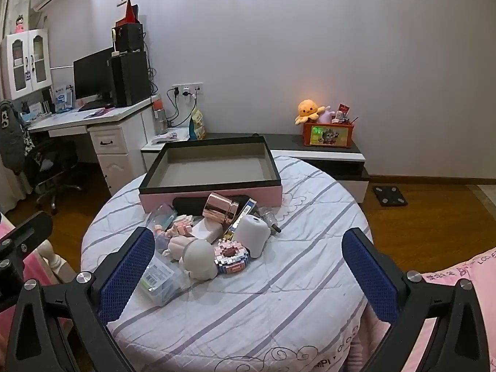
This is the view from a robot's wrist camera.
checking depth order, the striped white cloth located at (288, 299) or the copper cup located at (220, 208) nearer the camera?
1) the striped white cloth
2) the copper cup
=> 1)
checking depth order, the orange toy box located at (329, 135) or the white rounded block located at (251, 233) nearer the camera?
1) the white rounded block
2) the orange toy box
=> 1)
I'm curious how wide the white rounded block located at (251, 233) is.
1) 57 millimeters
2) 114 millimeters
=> 1)
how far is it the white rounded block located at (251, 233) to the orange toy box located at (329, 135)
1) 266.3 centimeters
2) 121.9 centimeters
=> 2)
